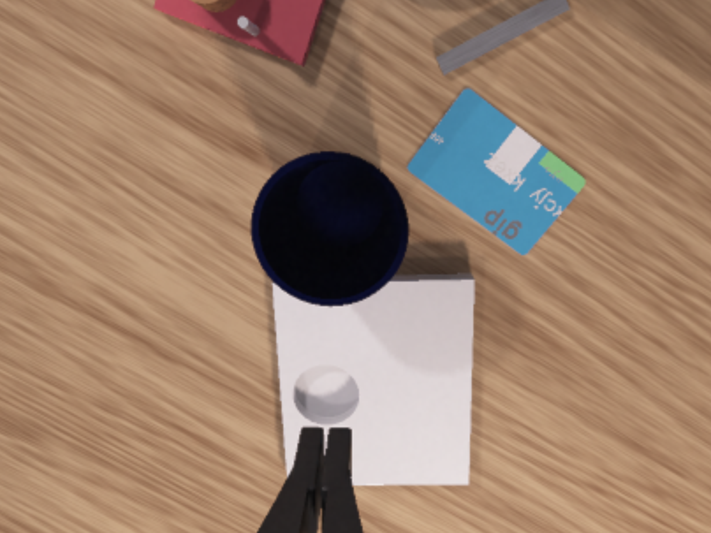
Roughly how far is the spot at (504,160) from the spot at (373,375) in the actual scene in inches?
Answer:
Roughly 6 inches
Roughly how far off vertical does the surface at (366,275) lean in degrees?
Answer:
Roughly 5 deg
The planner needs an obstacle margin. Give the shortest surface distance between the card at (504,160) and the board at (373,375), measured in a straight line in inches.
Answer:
Roughly 1 inch
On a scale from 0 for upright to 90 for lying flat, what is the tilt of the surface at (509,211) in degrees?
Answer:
Roughly 90 deg
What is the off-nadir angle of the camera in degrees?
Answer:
Roughly 16 deg
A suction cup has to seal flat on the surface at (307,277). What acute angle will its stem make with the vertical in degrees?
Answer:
Roughly 85 deg
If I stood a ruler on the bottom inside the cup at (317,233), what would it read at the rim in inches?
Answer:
Roughly 3 inches
